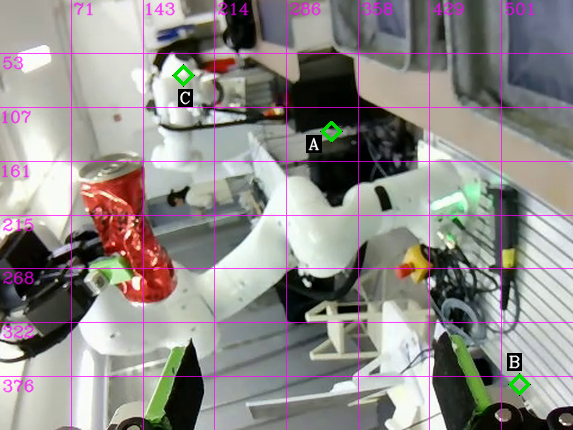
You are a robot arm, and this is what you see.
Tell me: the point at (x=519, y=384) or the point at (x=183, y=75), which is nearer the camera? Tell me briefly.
Should be the point at (x=519, y=384).
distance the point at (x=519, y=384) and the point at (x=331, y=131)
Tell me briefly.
It's about 249.3 centimetres.
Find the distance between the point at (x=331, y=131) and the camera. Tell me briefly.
That's 310.2 centimetres.
